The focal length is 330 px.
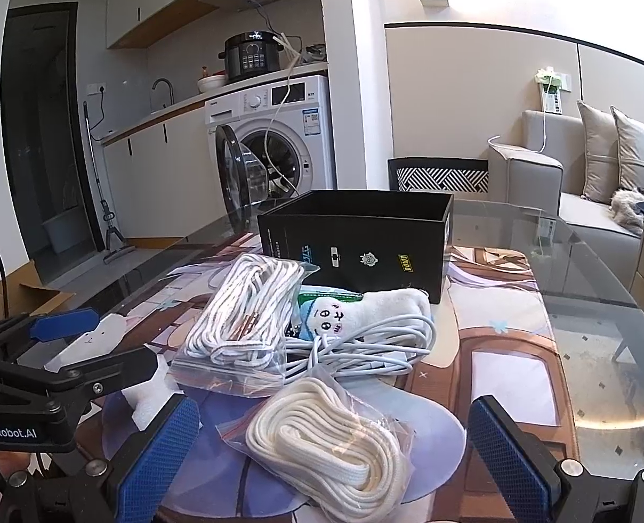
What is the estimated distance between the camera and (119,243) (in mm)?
2153

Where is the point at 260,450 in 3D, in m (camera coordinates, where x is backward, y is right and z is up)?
(-0.137, -0.031, -0.090)

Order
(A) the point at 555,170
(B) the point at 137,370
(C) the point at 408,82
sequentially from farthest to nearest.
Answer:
1. (C) the point at 408,82
2. (A) the point at 555,170
3. (B) the point at 137,370

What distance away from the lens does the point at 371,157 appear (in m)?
1.332

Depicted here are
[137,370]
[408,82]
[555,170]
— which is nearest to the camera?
[137,370]

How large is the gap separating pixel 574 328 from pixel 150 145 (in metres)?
2.156

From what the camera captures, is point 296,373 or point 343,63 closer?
point 296,373

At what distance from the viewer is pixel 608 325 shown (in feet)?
0.684

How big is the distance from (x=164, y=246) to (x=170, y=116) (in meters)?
0.880

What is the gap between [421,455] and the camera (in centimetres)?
14.0

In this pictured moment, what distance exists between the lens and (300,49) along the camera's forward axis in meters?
1.423

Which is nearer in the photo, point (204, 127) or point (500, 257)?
point (500, 257)

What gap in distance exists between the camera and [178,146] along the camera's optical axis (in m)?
1.668

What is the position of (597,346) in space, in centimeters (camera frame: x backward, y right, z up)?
(-18.7, 22.2, -6.0)

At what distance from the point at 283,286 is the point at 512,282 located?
9.07 inches

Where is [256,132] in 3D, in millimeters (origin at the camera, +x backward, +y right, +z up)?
(-1343, -286, 573)

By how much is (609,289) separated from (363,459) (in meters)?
0.347

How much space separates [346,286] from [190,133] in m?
1.678

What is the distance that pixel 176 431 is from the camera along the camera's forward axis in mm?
84

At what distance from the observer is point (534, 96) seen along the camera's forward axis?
1251mm

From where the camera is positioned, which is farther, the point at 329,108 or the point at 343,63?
the point at 329,108

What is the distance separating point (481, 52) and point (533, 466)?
6.034 feet

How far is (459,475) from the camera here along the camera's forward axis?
0.124 meters
